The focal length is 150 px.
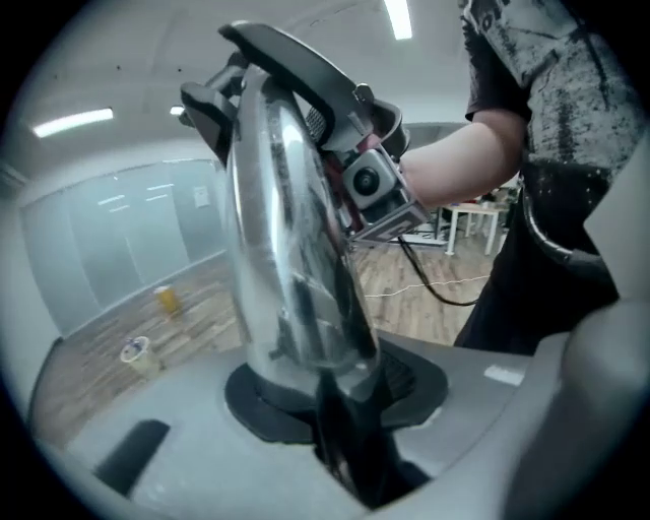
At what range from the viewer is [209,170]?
2727 mm

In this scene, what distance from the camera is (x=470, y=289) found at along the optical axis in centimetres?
120.7

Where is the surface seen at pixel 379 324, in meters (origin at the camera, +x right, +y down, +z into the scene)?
(0.381, 0.516, 1.071)

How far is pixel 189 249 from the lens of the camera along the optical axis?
103.29 inches

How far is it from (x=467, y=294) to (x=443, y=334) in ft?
2.120

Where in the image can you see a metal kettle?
[289,254]

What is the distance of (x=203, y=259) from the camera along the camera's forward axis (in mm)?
2927

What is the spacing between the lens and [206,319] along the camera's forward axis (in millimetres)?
1218

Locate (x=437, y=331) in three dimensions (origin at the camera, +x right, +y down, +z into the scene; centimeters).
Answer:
(77.4, 54.0, 89.7)

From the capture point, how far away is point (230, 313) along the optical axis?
1307 mm

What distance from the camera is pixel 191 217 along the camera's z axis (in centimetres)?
259.0

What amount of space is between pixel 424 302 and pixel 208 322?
200.3cm

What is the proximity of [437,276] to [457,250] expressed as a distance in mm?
1120

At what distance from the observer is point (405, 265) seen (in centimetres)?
185.1

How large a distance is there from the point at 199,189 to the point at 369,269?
380.4cm
